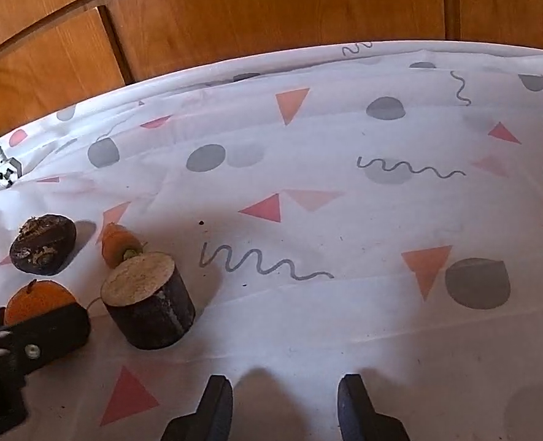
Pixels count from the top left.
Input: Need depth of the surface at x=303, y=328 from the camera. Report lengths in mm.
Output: approx. 142 mm
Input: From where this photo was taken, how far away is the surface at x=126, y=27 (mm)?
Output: approx. 390 mm
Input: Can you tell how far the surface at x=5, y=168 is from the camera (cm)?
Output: approx. 34.6 cm
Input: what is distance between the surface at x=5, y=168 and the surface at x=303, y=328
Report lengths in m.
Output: approx. 0.386 m
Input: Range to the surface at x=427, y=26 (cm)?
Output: approx. 37.1 cm
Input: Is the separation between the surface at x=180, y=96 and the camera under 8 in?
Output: no
